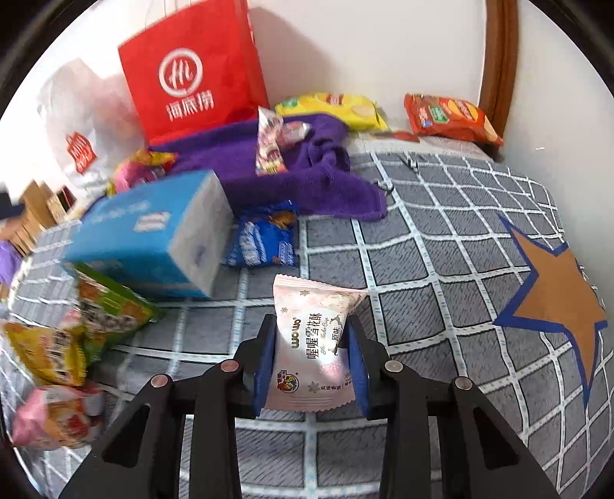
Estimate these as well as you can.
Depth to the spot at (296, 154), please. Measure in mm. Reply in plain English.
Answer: Depth: 263mm.
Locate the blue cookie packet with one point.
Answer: (265, 238)
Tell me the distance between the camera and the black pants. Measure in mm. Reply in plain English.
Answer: I don't see any black pants in this image.
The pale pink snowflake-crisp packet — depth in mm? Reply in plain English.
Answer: Approximately 97mm.
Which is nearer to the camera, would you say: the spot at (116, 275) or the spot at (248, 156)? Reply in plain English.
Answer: Closer: the spot at (116, 275)
